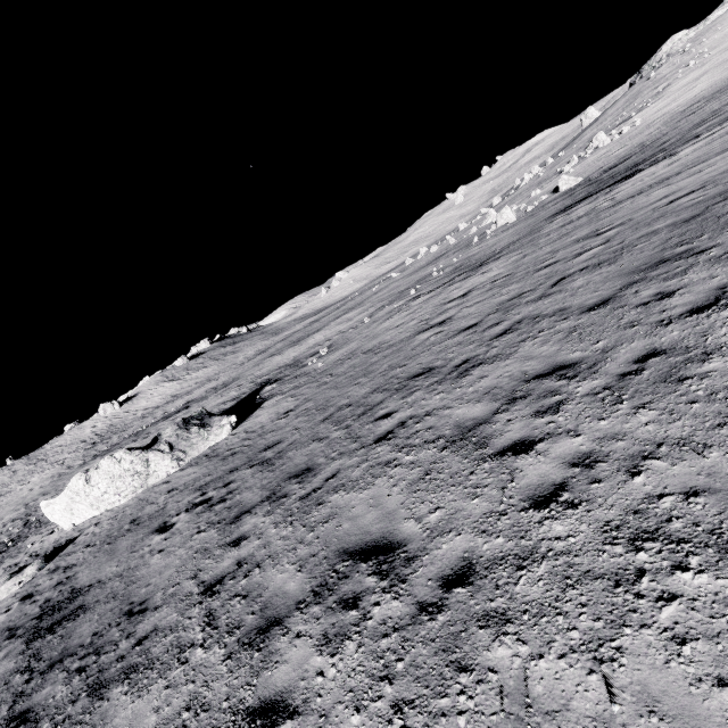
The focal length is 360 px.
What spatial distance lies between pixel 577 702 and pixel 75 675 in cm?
818

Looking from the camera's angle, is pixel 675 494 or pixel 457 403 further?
pixel 457 403

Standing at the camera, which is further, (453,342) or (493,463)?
(453,342)

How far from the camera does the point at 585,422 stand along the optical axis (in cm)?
475

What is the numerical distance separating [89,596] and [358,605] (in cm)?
906

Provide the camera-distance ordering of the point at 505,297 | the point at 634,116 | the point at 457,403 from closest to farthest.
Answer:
1. the point at 457,403
2. the point at 505,297
3. the point at 634,116

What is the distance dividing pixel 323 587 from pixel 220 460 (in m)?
11.5

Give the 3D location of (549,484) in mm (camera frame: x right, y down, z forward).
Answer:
(2146, 1384, 4199)

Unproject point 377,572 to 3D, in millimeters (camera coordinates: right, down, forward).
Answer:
(162, 2587, 4512)

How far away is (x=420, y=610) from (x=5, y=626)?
13.7 m

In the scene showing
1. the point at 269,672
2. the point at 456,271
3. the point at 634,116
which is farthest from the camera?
the point at 634,116

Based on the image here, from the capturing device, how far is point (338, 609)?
171 inches

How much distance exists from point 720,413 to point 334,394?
11.2 m

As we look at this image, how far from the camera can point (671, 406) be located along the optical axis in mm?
4184

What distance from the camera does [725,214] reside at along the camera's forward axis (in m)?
8.05

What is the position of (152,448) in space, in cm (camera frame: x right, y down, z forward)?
(-1025, 412, 1769)

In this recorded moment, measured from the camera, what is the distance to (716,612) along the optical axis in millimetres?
2471

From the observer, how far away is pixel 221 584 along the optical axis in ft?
20.7

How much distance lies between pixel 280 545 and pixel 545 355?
596 centimetres

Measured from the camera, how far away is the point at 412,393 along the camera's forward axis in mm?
9172

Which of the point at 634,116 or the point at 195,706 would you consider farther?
the point at 634,116

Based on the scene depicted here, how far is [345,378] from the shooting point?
601 inches

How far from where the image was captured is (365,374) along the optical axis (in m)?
13.7
